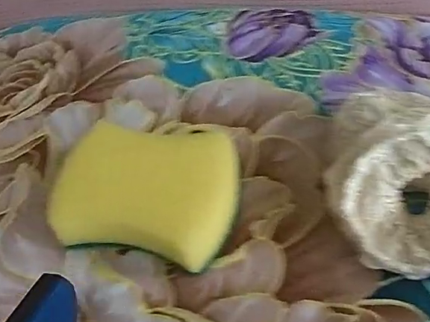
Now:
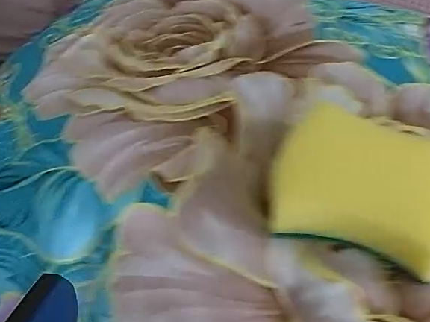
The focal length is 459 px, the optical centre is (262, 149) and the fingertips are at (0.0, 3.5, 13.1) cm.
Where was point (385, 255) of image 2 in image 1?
[156, 252]
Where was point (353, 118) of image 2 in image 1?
[127, 131]
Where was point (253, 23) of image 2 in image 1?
[73, 57]
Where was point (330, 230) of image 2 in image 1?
[106, 237]
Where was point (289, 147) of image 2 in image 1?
[64, 171]
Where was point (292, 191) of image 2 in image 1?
[63, 209]
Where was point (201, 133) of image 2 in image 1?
[21, 168]
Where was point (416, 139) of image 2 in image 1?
[186, 138]
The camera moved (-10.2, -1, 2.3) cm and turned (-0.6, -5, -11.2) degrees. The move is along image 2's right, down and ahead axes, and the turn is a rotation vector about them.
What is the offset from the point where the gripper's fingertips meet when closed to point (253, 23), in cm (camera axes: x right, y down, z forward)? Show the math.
Same point in image 1: (73, 57)
Lens distortion: too large to triangulate
Estimated depth ≈ 35.0 cm
Right of the camera ≈ -0.7 cm
Down from the camera ≈ -9.9 cm
Offset = (right, down, depth) − fingertips = (-0.7, -9.9, 35.0) − (0.0, 3.5, 13.1) = (-0.7, -13.4, 21.9) cm
If I closed now, would that point be between the fingertips? no
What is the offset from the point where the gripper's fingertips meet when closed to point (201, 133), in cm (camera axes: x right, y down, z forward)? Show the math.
Same point in image 1: (21, 168)
Lens distortion: too large to triangulate
Estimated depth ≈ 27.4 cm
Right of the camera = (x − centre x) × depth ÷ focal length = (201 − 262) × 27.4 ÷ 459 = -3.6 cm
Down from the camera = (y − centre y) × depth ÷ focal length = (133 − 149) × 27.4 ÷ 459 = -1.0 cm
Offset = (right, down, depth) − fingertips = (-3.6, -1.0, 27.4) − (0.0, 3.5, 13.1) = (-3.6, -4.5, 14.3) cm
If I closed now, would that point be between the fingertips? no
